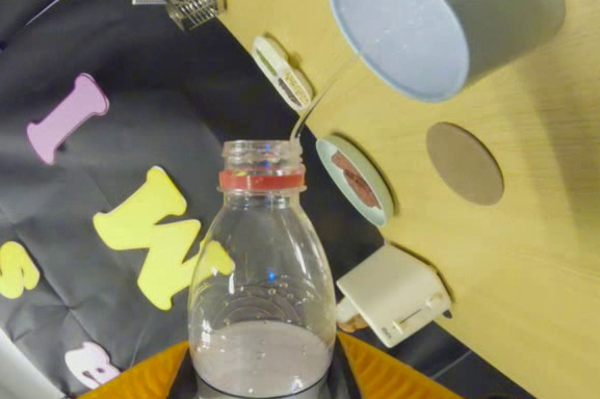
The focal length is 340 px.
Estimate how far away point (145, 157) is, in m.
0.85
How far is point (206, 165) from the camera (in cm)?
83.7
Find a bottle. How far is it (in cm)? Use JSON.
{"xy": [260, 304], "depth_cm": 10.5}
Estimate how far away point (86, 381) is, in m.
1.04
